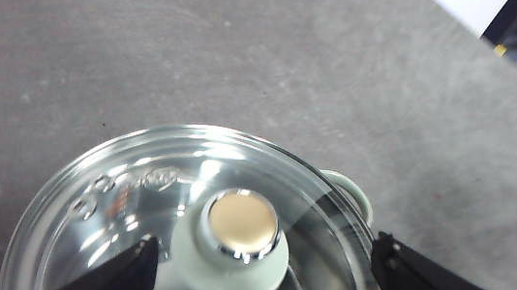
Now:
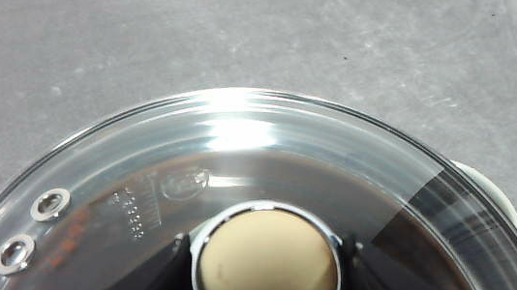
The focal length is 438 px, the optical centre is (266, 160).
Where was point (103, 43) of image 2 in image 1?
[64, 61]
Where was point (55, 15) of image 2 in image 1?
[19, 31]
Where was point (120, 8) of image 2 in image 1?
[78, 31]
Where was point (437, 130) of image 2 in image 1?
[328, 153]
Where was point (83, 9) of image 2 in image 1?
[44, 28]
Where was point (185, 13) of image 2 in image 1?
[135, 41]
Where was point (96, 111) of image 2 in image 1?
[62, 118]
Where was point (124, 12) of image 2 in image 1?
[81, 34]
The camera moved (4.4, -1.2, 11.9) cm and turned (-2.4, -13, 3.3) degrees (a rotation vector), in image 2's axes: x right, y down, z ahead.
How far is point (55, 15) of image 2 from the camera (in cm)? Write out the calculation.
Match in image 1: (19, 31)
Lens distortion: small
With the camera's turn undone = (19, 31) rotated by (2.4, 13, -3.3) degrees = (128, 35)
Shift in x = 128 - 55 = 73 px
Pixels from centre = 128 - 266 = -138 px
Depth = (focal length * move right - pixels from centre * move ahead) / shift = (438 * 4.4 - (-138) * 11.9) / 73 = (1927.2 - (-1642.2)) / 73 = 3569.4 / 73 = 48.9 cm
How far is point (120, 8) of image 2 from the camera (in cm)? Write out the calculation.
Match in image 1: (78, 31)
Lens distortion: small
With the camera's turn undone = (78, 31) rotated by (2.4, 13, -3.3) degrees = (178, 28)
Shift in x = 178 - 120 = 58 px
Pixels from centre = 178 - 266 = -88 px
Depth = (focal length * move right - pixels from centre * move ahead) / shift = (438 * 4.4 - (-88) * 11.9) / 58 = (1927.2 - (-1047.2)) / 58 = 2974.4 / 58 = 51.3 cm
